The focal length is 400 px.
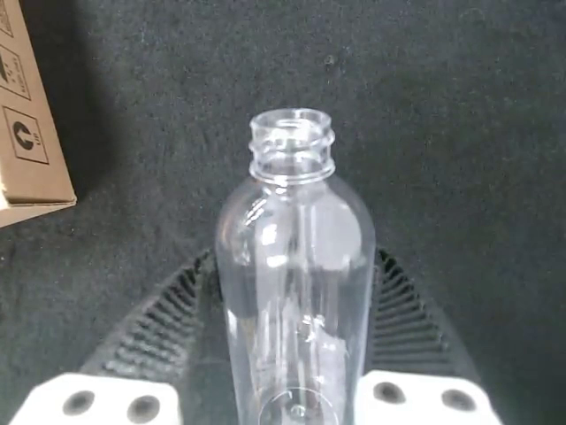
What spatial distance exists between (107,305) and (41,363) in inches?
1.80

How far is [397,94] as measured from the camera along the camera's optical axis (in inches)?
7.72

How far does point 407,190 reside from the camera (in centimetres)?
19.5

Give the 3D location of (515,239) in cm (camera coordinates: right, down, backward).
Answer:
(11.4, 1.5, -19.3)

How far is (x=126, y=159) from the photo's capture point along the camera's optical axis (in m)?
0.20

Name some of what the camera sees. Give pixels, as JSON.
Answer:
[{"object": "open bottle", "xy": [292, 146]}]

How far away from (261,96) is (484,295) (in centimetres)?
14.5

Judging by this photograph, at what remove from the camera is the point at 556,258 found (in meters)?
0.19

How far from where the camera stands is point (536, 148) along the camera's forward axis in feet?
0.63

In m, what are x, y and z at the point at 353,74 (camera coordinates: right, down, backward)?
(0.037, -0.066, -0.197)

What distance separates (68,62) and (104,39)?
0.02m

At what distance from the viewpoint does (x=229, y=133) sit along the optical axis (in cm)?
20.1

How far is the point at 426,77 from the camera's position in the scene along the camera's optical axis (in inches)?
7.69

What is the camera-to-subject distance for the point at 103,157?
0.669 ft

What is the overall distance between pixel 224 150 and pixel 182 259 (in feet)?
0.19
